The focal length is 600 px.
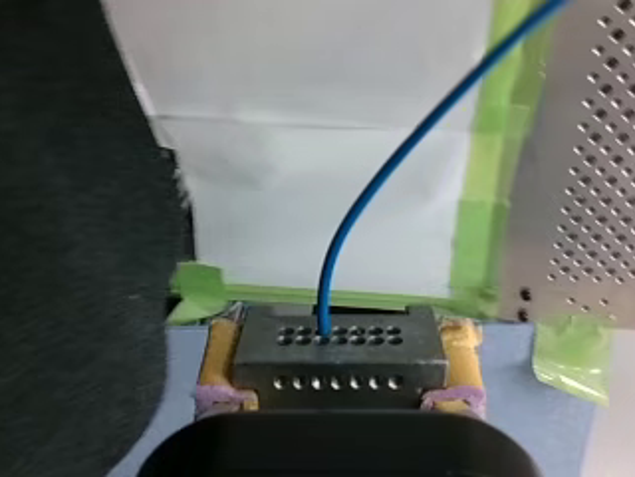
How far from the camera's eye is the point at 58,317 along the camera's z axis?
0.407 m

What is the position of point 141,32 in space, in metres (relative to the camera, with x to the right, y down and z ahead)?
(-0.140, -0.164, 0.488)

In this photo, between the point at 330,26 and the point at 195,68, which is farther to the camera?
the point at 195,68

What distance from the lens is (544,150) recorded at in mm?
474

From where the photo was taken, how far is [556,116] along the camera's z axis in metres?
0.454

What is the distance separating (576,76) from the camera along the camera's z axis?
0.430m

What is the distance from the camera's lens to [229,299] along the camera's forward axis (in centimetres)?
67.1

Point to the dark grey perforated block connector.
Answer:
[338,344]

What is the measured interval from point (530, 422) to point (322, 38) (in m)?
0.476

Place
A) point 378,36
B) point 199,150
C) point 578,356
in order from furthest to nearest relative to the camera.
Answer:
point 578,356
point 199,150
point 378,36

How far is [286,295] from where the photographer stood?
25.53 inches

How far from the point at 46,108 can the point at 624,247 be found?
19.15 inches

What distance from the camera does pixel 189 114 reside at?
1.766 feet

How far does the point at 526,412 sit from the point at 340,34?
0.453 m

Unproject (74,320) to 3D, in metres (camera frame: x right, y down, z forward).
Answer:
(-0.168, 0.057, 0.418)

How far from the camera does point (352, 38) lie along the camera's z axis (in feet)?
1.467

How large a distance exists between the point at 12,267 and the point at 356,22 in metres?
0.287

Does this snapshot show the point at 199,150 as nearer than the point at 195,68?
No
